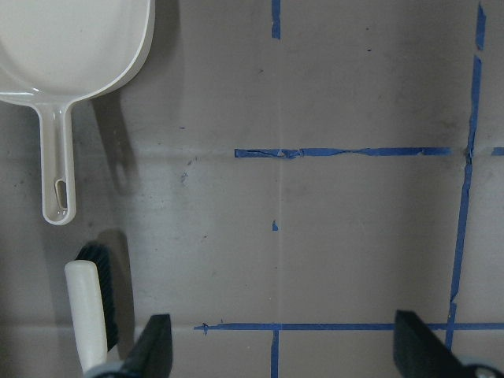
The handle near (57, 149) has a width of 1.2 inches.
Looking through the camera, the handle near (57, 149) is about 15.0 inches away.
The maximum extent of the handle near (57, 149) is roughly 5.0 inches.
